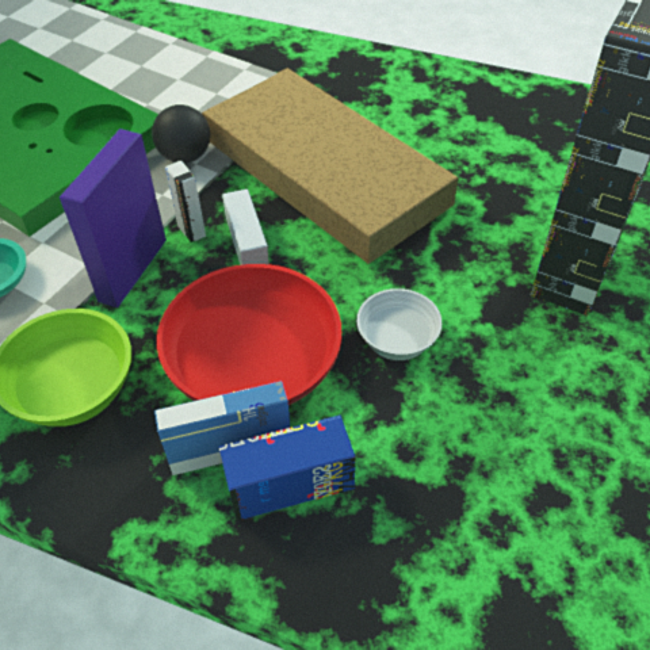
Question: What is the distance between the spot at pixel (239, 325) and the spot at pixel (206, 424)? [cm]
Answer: about 10.3 cm

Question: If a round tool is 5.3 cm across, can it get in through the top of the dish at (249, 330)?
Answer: yes

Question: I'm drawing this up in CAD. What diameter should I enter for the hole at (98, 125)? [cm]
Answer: about 5.3 cm

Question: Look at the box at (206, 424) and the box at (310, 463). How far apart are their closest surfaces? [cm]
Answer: about 0.9 cm

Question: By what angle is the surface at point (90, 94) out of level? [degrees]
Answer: about 0°

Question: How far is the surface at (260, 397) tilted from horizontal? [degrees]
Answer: about 1°

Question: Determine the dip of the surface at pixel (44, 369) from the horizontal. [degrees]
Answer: about 0°

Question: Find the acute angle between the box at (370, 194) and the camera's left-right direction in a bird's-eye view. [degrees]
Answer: about 48°

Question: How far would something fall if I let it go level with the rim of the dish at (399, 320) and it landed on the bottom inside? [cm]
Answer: about 1.1 cm

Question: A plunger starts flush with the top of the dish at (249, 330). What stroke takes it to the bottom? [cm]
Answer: about 1.4 cm

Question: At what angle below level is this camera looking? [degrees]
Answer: about 51°

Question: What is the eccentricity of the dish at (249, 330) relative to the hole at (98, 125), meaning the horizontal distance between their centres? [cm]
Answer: about 23.4 cm

